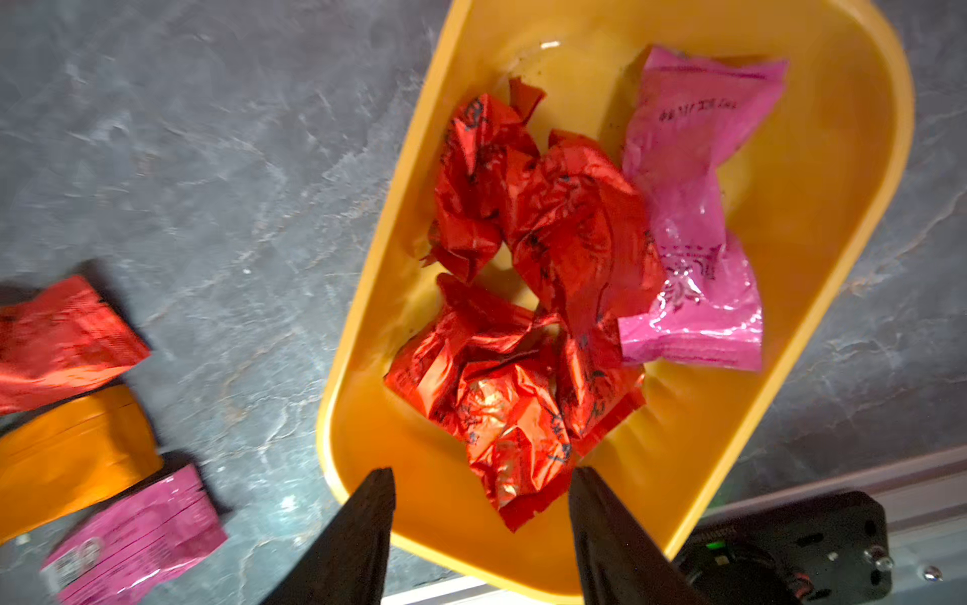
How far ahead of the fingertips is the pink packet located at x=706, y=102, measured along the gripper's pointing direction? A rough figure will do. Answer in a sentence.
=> The approach depth from the fingertips to the pink packet located at x=706, y=102 is about 9 centimeters.
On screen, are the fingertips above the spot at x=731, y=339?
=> No.
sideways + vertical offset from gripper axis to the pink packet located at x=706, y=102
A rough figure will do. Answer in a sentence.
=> The in-plane displacement between the gripper axis and the pink packet located at x=706, y=102 amounts to 9 centimeters right and 9 centimeters up.
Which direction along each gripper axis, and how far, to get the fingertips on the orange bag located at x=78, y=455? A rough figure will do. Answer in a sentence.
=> The hand-frame displacement from the fingertips to the orange bag located at x=78, y=455 is 23 centimeters left, 7 centimeters down and 7 centimeters forward.
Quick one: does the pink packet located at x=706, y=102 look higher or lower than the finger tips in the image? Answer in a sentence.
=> The pink packet located at x=706, y=102 is higher in the image.
